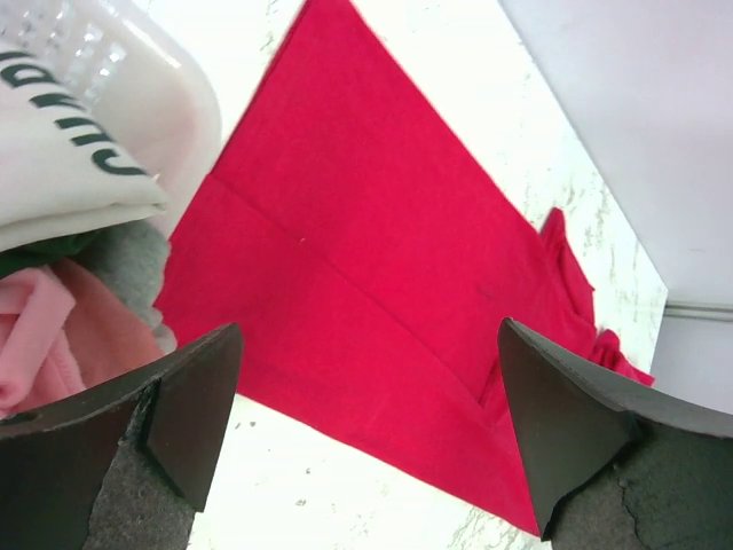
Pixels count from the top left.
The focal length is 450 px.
**Give me the range from the camera to point 313,180. Report lengths in cm.**
36.0

**What distance is point 441,55 from the camera at? Report lengths in cm.**
45.5

**How far from the camera would you say point 520,222 is? Report lengths in cm.**
54.7

**I'd like the distance from the camera to point 600,154. Report lengths in cm.**
66.1

**Give me the depth of point 412,442. Report lengths in cm.**
44.1

**Judge whether point 127,359 lies more than 10 centimetres away from the camera.**
yep

**From the camera, how far is point 215,322? Report lengths in cm.**
31.0

